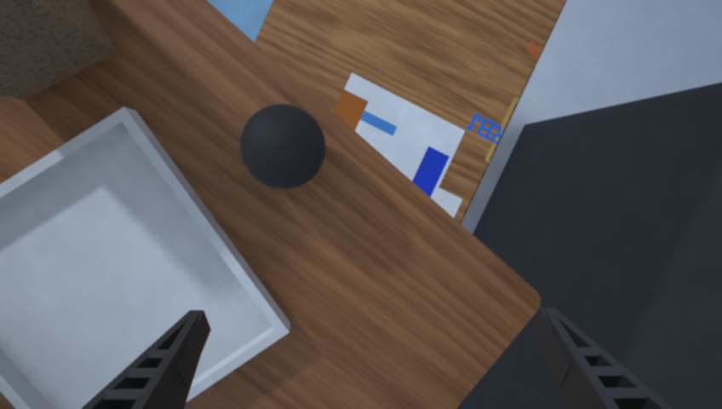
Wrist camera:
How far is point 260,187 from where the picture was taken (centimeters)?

Approximately 23.3 centimeters.

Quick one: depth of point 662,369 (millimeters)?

Approximately 409 millimeters.

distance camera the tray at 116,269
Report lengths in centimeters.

Approximately 22.4 centimeters.

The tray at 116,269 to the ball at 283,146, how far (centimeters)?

Approximately 13.2 centimeters.

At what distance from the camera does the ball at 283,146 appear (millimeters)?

Approximately 187 millimeters.

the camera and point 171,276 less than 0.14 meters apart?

No.

